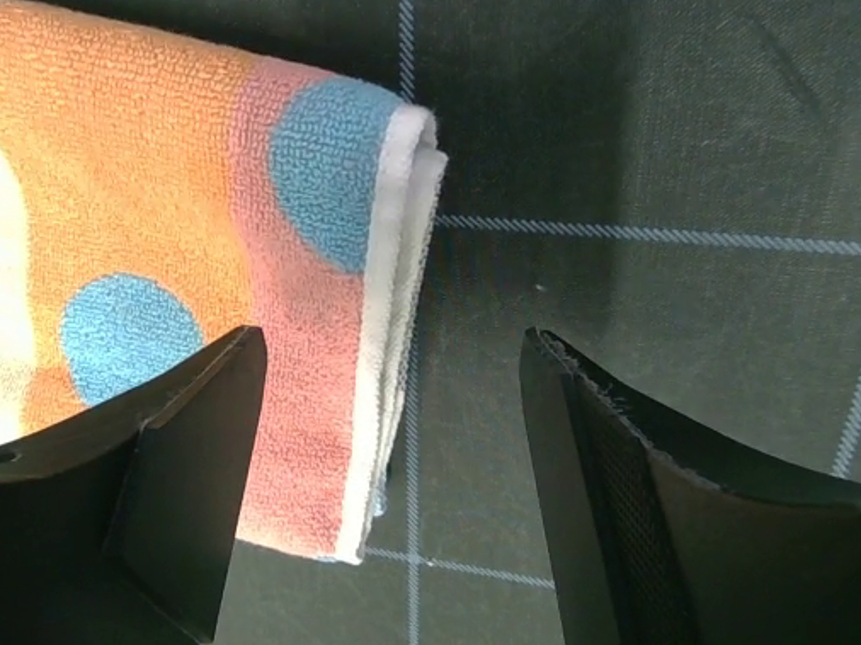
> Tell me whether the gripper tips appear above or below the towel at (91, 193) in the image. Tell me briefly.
In the image, the gripper tips are below the towel at (91, 193).
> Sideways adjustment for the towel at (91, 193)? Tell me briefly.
Something like 0.069 metres to the left.
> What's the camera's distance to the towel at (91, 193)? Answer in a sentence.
I'd estimate 0.153 metres.
